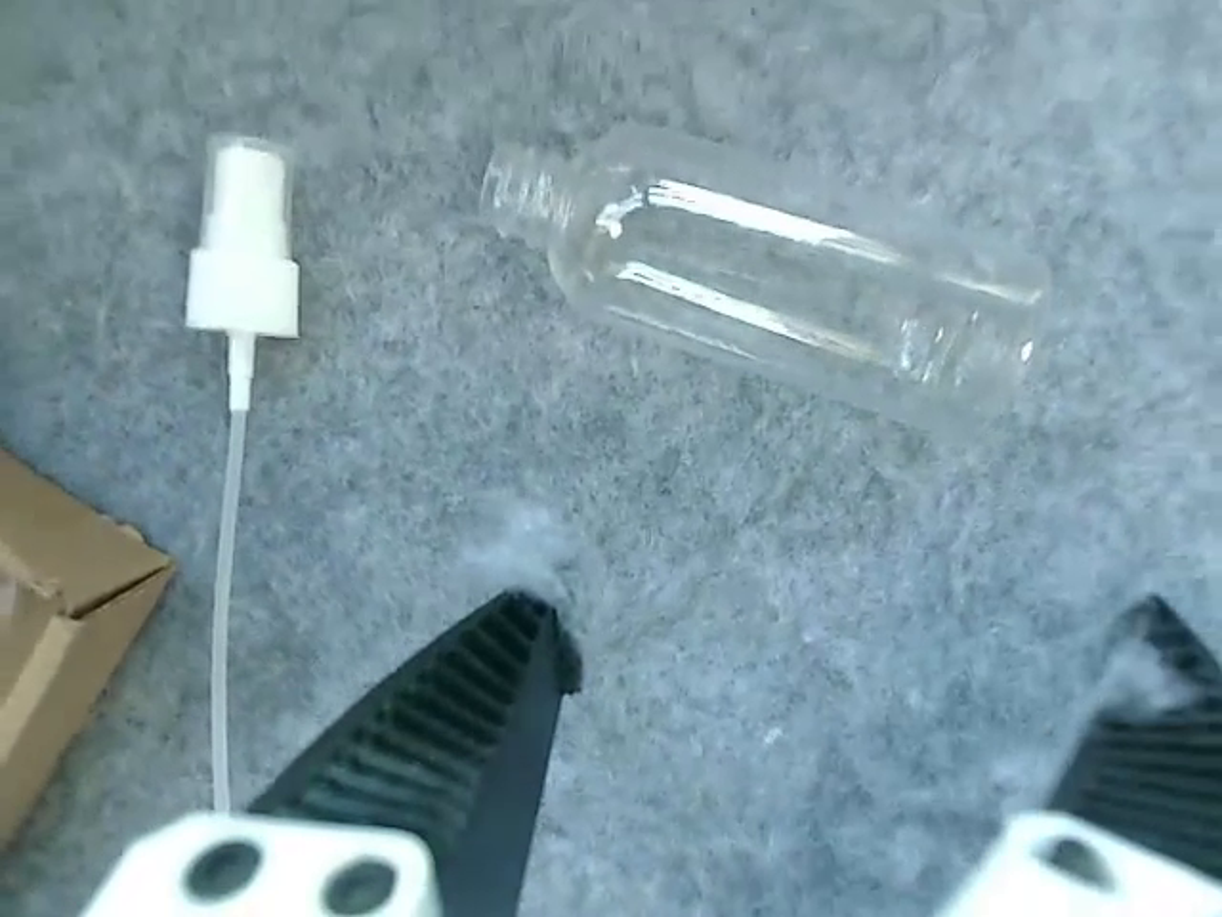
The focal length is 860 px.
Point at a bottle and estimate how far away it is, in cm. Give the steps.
Position in the image: (764, 287)
Opposite edges: (487, 171), (1031, 352)
Size in the image = √((1031 - 487)² + (352 - 171)²) = 573 px
True size ≈ 13.1 cm
Depth = focal length · true size / size in the image = 860 · 13.1 / 573 = 19.7 cm
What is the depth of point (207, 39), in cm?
19.2
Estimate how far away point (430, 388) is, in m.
0.203
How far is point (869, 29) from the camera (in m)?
0.189
